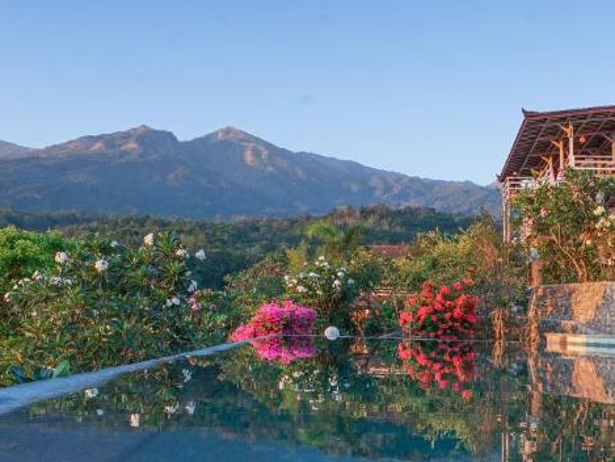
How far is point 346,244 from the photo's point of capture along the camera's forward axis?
71.9ft

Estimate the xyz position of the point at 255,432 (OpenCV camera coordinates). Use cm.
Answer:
(-24, 95, 384)

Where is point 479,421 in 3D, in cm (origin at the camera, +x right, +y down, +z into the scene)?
(92, 102, 423)

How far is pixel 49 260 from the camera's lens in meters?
16.1

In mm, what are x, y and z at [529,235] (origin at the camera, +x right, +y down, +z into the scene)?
(4235, 91, 14940)

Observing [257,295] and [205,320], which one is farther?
[257,295]

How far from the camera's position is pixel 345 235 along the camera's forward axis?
23.0 metres

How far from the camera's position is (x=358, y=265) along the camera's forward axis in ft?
46.5

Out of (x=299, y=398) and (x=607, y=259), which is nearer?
(x=299, y=398)

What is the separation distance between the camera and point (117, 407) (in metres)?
4.66

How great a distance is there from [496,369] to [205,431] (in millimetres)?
4474

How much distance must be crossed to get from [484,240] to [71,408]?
1135 cm

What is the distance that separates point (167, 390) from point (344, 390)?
1.22 m

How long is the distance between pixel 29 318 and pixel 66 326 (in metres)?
0.56

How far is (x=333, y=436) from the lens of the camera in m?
3.77

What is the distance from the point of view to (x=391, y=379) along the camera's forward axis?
21.4 ft

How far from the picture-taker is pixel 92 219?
50893mm

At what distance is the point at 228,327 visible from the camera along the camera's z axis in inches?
517

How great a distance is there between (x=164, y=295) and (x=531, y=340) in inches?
255

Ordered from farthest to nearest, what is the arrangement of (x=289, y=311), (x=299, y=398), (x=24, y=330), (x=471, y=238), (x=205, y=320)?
(x=471, y=238), (x=289, y=311), (x=205, y=320), (x=24, y=330), (x=299, y=398)

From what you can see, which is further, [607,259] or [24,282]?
[607,259]

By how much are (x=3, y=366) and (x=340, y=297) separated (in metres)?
6.59

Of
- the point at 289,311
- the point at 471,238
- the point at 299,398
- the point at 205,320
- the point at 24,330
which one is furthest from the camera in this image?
the point at 471,238
